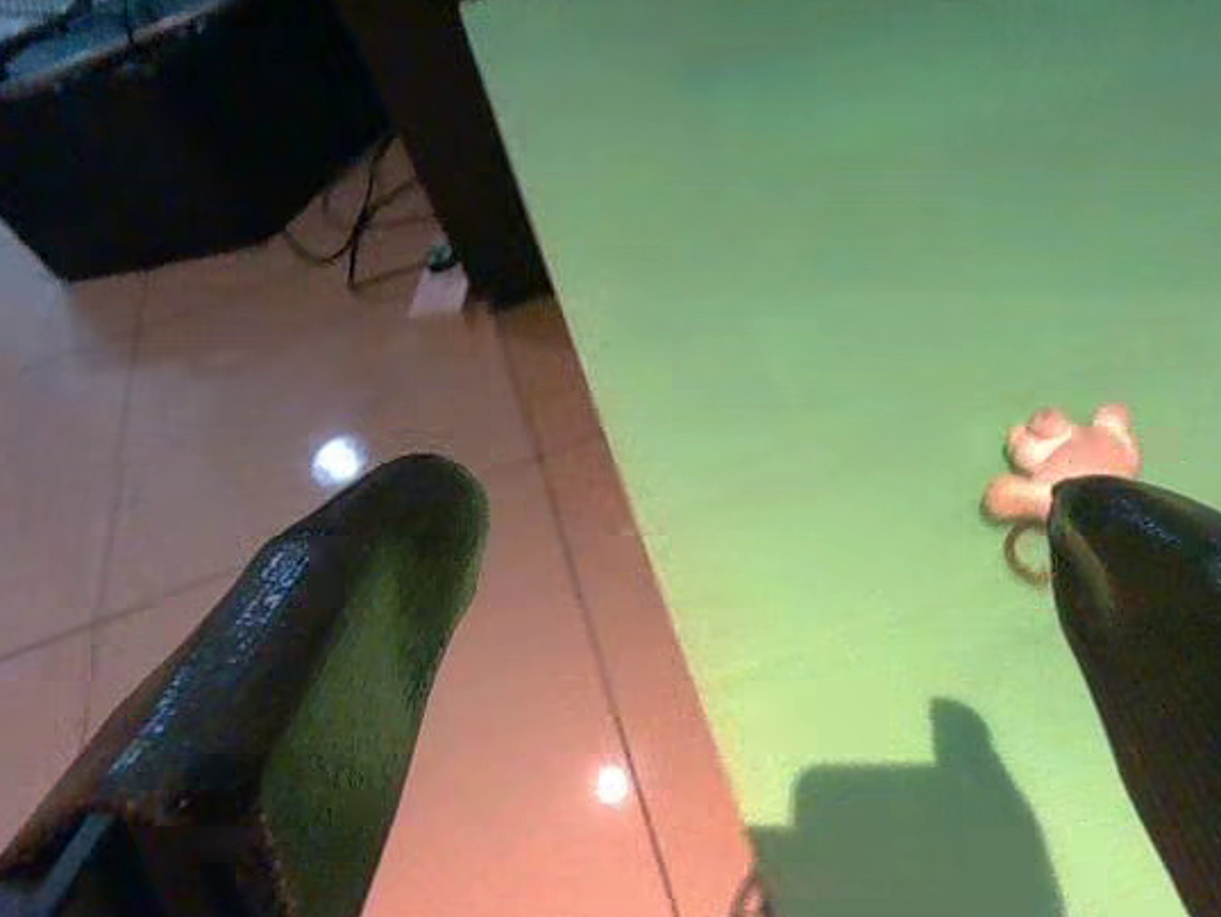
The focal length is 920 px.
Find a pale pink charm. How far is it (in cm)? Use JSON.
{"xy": [1051, 450], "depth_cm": 26.8}
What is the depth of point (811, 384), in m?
0.33
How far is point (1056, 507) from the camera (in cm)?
9.7
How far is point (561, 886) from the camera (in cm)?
74.3
